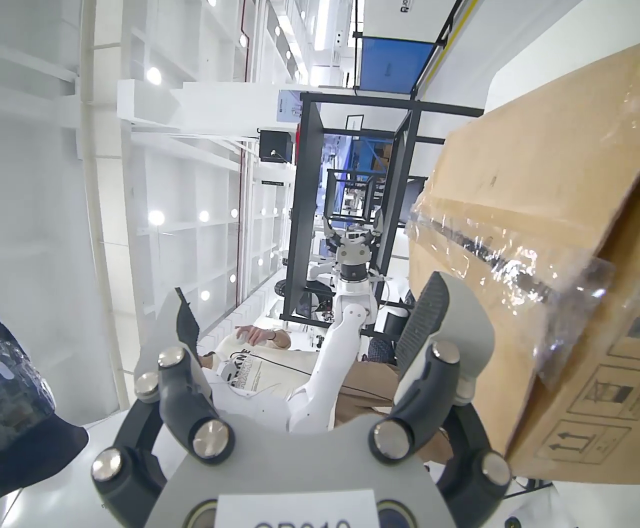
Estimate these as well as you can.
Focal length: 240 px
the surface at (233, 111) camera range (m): 3.276
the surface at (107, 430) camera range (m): 0.360
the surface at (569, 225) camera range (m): 0.115
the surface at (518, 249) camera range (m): 0.151
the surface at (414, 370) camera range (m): 0.075
